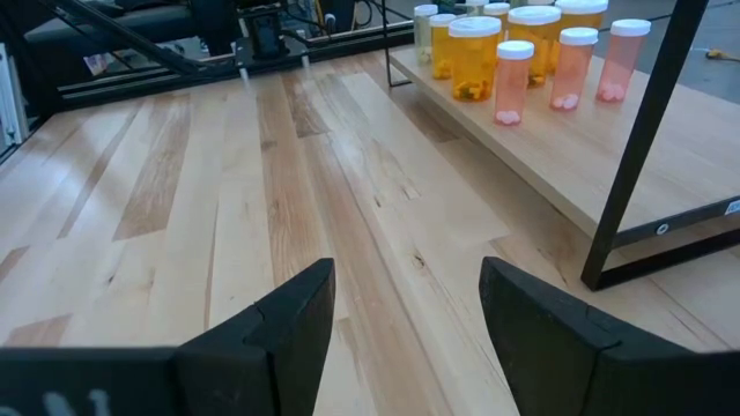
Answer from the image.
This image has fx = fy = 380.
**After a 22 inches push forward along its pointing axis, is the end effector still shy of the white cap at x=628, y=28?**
No.

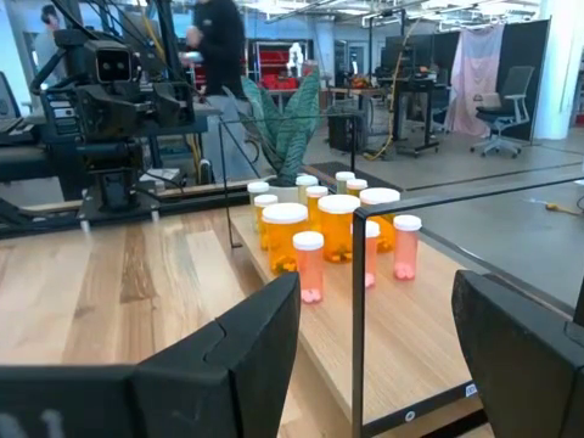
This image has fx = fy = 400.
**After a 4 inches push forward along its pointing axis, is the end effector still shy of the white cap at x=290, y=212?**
Yes.

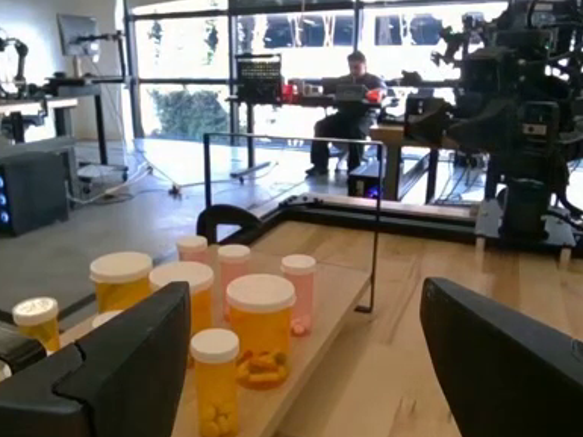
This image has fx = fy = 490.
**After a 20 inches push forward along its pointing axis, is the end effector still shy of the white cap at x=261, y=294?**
No.

